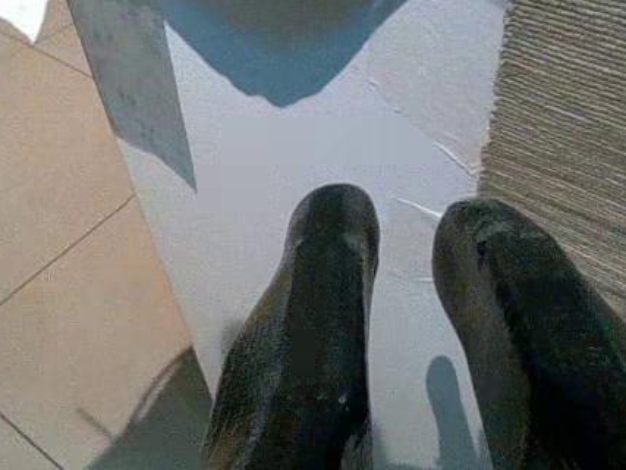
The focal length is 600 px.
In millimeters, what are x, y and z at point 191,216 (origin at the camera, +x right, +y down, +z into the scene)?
(-66, -10, 332)

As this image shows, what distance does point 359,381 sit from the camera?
6.3 cm

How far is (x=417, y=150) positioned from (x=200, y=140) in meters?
0.121

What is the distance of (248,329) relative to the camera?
7.3 centimetres

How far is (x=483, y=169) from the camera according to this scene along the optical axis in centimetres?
15.5

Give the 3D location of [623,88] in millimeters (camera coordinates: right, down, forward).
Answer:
(62, -29, 111)

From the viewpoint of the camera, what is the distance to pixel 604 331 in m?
0.065

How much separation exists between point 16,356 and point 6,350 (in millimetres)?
19

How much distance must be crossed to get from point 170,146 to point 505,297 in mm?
243

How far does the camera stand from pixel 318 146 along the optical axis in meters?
0.210

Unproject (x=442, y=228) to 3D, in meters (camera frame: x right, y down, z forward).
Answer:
(0.023, -0.001, 0.102)

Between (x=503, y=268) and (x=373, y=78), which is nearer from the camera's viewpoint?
(x=503, y=268)

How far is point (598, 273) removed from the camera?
6.05 inches

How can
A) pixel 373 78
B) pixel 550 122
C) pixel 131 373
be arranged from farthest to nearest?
pixel 131 373
pixel 373 78
pixel 550 122

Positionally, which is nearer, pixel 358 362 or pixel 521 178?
pixel 358 362

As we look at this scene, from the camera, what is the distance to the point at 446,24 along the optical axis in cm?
14.1

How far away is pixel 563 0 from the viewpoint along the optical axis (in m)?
0.107

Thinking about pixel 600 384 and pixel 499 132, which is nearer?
pixel 600 384

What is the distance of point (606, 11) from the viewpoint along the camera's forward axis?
0.103 m

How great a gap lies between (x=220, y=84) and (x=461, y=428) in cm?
19.2

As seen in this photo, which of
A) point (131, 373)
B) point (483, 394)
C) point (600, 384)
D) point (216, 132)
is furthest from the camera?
point (131, 373)

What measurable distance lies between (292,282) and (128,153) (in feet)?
0.919

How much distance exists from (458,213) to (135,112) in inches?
8.97
